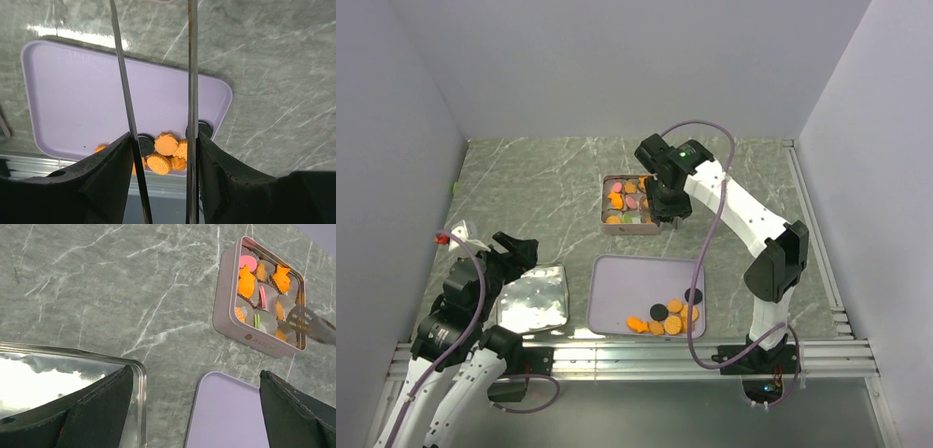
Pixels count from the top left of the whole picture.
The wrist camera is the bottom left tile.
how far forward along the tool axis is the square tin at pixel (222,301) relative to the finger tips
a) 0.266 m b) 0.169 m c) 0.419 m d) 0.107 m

a

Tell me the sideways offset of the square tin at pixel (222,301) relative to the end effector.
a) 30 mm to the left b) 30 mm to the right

b

